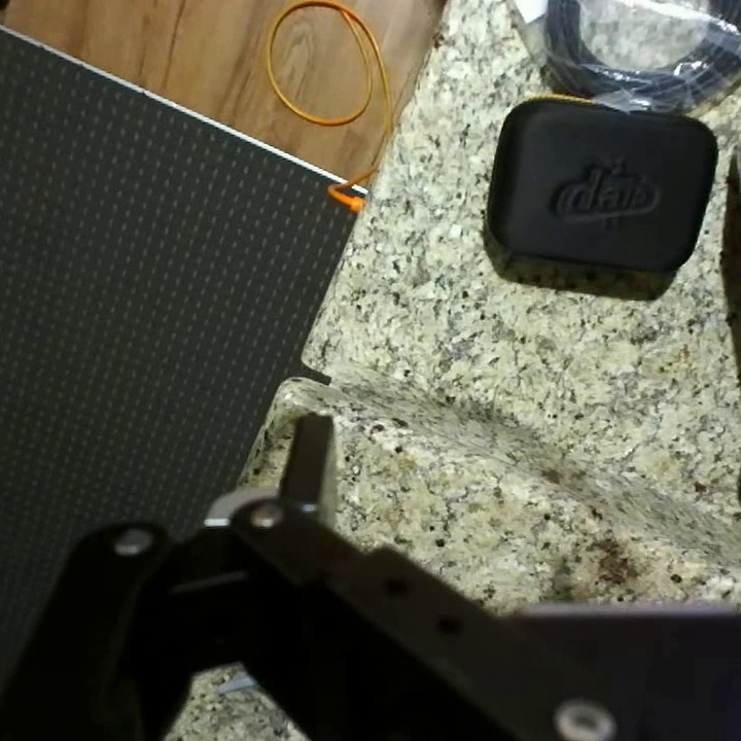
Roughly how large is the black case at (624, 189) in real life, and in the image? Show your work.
Real span ≈ 13.3 cm
Edge pixels: (493, 172), (707, 200)
Span in the image = √((707 - 493)² + (200 - 172)²) = 216 px
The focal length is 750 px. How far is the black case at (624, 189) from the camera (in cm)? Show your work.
Depth = focal length × real span / span in the image = 750 × 13.3 / 216 = 46.2 cm
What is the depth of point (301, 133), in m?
1.351
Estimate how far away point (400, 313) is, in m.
0.562
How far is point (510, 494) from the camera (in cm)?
47.9
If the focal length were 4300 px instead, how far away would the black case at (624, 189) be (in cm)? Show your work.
Depth = focal length × real span / span in the image = 4300 × 13.3 / 216 = 264.8 cm
